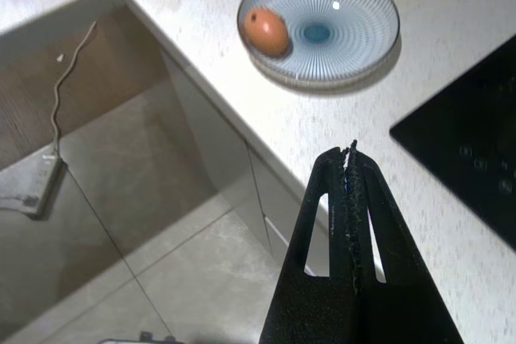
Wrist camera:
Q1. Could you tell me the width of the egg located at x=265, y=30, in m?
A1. My estimate is 0.053 metres.

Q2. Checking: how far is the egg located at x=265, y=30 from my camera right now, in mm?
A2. Roughly 405 millimetres.

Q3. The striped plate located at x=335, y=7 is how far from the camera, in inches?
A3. Estimated at 18.4 inches.

